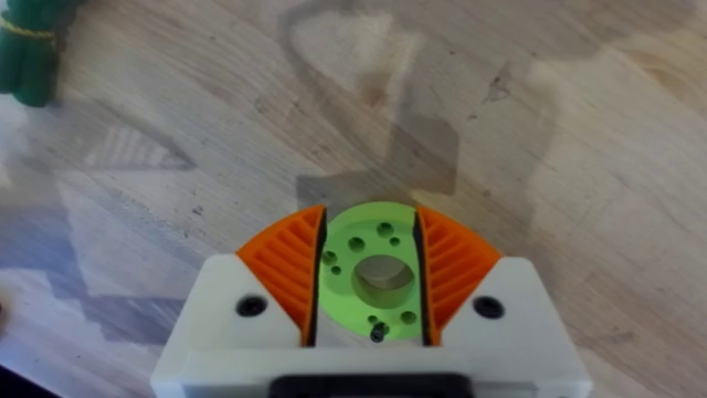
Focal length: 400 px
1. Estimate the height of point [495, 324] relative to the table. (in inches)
~6 inches
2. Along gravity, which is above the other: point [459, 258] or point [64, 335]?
point [459, 258]
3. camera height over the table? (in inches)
~8 inches
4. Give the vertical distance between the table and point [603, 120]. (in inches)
~0 inches
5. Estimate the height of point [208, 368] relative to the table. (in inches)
~6 inches
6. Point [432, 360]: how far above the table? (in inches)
~6 inches
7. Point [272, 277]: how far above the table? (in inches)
~5 inches
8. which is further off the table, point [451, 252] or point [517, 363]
point [517, 363]
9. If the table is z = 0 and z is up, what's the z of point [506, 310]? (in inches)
~5 inches
